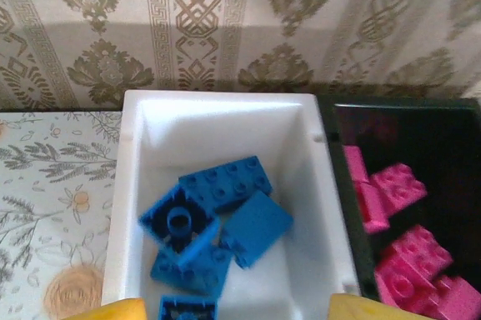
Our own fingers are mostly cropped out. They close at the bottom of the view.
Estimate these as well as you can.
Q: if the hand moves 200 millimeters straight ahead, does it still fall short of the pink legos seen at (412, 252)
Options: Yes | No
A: No
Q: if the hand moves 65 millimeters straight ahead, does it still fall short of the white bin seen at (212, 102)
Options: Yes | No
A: Yes
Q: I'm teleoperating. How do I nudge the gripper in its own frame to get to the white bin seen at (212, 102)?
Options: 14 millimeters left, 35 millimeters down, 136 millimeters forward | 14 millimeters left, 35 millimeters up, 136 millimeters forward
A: 14 millimeters left, 35 millimeters up, 136 millimeters forward
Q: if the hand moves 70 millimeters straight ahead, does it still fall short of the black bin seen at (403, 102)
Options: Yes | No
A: Yes
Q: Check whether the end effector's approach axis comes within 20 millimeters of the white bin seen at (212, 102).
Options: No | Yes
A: No
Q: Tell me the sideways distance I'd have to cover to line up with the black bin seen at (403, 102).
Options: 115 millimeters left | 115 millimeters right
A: 115 millimeters right
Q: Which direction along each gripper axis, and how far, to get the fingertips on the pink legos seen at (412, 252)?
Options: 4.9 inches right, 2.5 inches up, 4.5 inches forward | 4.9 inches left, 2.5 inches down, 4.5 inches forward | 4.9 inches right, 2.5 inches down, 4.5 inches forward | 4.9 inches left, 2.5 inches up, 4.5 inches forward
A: 4.9 inches right, 2.5 inches down, 4.5 inches forward
